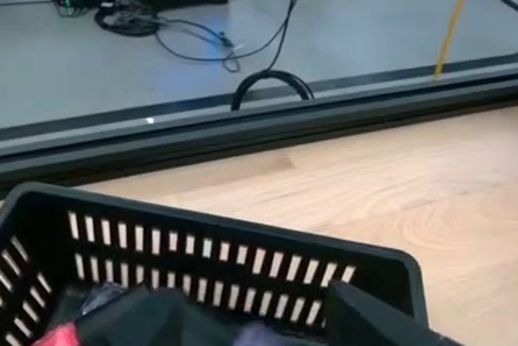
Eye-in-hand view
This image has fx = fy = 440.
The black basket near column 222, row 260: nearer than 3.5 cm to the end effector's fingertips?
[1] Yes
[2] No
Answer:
[2]
